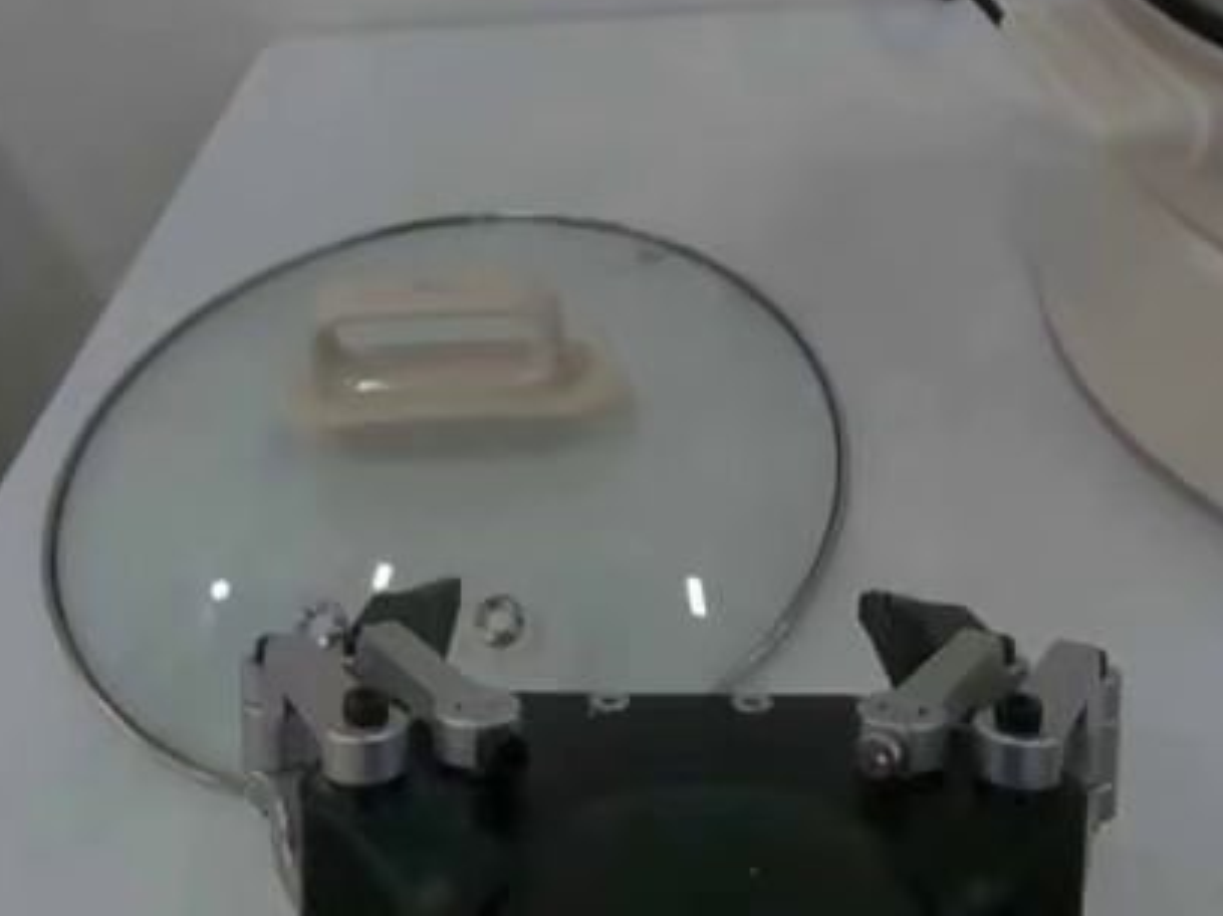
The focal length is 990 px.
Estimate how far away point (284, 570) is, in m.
0.311
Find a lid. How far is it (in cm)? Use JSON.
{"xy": [501, 402], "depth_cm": 32.3}
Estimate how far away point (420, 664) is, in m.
0.163
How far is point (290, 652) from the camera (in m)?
0.170
